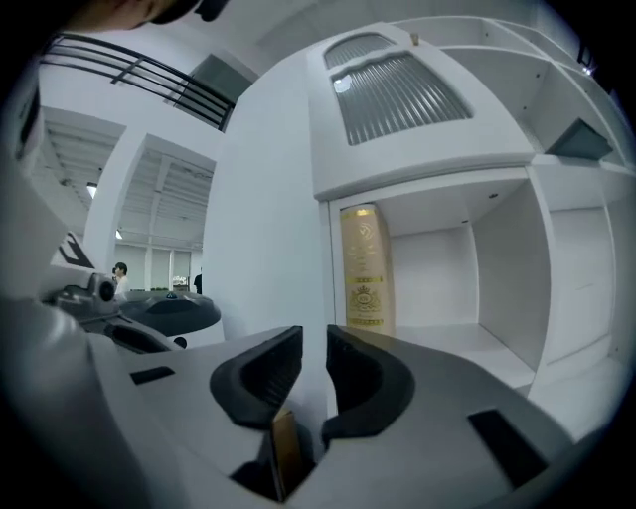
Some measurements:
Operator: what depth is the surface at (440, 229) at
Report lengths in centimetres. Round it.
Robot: Roughly 29 cm.
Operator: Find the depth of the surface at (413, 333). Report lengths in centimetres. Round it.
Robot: 30 cm, roughly.
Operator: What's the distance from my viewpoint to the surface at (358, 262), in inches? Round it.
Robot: Roughly 7 in from the viewpoint.
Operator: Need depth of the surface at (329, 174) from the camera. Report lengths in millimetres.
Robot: Its depth is about 188 mm.
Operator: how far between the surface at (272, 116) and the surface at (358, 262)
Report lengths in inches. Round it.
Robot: roughly 47 in
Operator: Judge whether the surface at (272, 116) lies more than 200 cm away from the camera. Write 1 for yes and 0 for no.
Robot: 0
